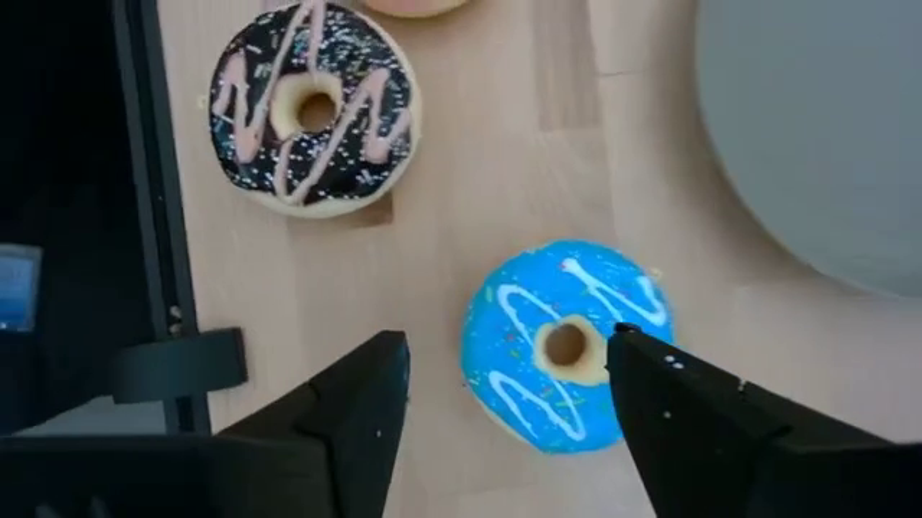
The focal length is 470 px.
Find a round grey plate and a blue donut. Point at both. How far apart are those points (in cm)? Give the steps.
Round grey plate: pixel (811, 64), depth ≈ 19.0 cm
Blue donut: pixel (571, 285), depth ≈ 16.7 cm
Difference across the image ≈ 13.8 cm
Depth difference = 19.0 - 16.7 = 2.3 cm
Total distance = √(difference across the image² + depth difference²) = √(13.8² + 2.3²) = 14.0 cm
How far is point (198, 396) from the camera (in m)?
0.20
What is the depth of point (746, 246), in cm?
19.3
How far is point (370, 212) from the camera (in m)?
0.20
